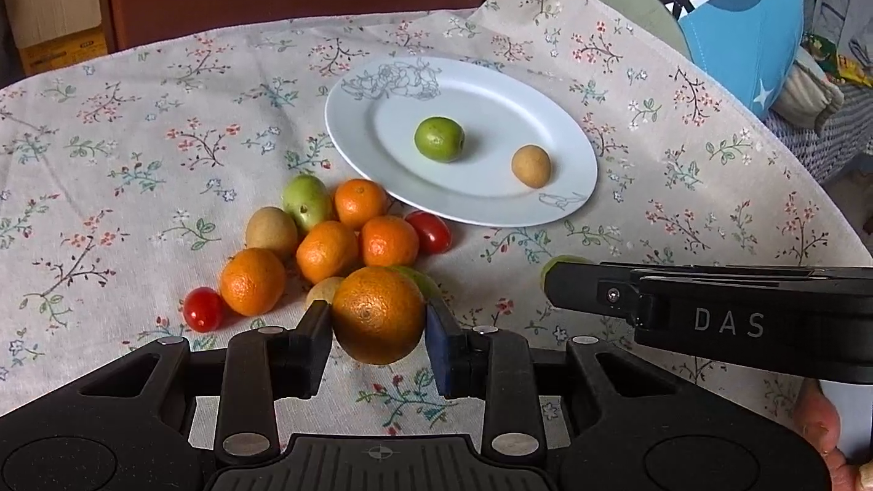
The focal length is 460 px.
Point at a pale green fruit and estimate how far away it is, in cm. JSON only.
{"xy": [306, 202], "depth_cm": 24.0}
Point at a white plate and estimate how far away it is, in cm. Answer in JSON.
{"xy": [502, 96], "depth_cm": 37.5}
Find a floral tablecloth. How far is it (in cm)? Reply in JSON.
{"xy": [104, 168], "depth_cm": 26.6}
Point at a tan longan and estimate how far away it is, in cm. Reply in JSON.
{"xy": [270, 229], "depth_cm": 22.2}
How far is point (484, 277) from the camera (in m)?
0.245
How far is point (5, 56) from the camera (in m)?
0.391
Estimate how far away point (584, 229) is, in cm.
28.2
